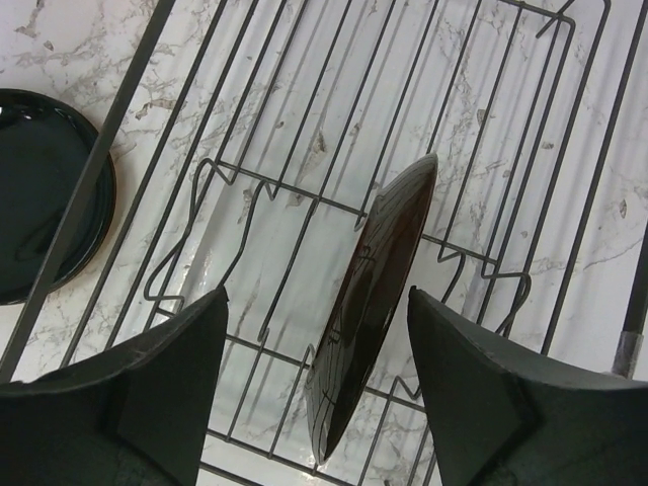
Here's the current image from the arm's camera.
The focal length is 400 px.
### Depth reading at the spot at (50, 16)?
30.6 centimetres.

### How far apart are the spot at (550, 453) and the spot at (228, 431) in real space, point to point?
25.7 centimetres.

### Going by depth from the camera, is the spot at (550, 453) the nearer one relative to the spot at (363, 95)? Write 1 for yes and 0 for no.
1

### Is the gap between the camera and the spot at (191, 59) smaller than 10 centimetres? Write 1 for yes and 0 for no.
0

